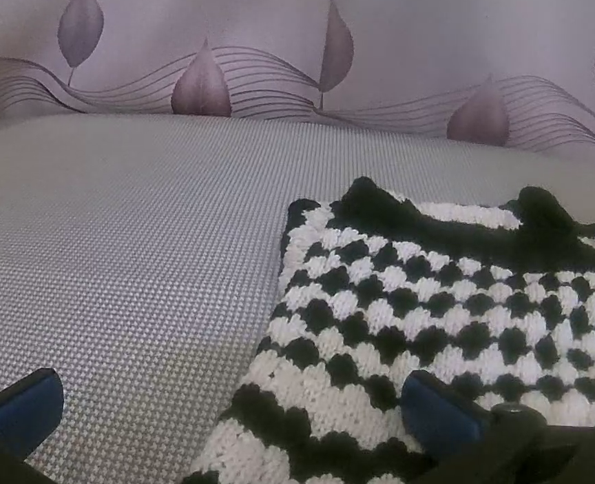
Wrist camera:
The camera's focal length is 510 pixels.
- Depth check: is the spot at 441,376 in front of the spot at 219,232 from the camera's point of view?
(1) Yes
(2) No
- 1
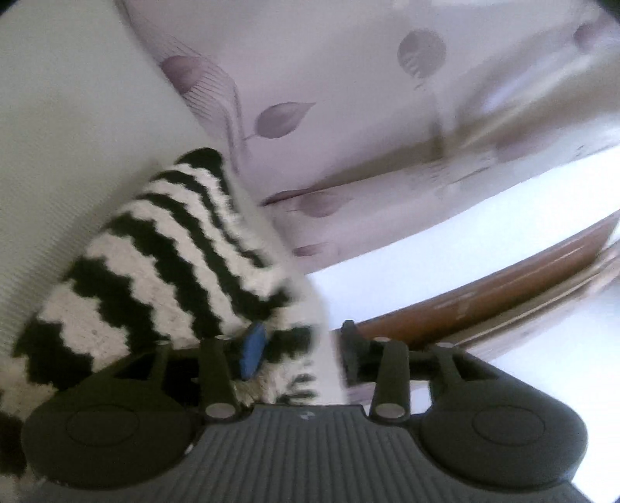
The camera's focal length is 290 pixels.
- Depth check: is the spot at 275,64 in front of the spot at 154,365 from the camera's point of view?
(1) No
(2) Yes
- 1
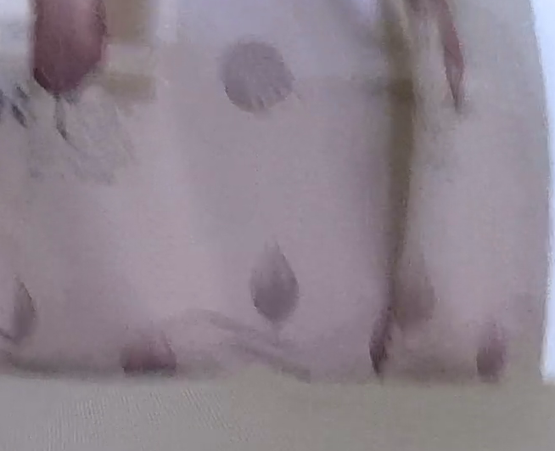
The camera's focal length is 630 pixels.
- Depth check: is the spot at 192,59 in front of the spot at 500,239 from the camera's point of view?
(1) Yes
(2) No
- 1
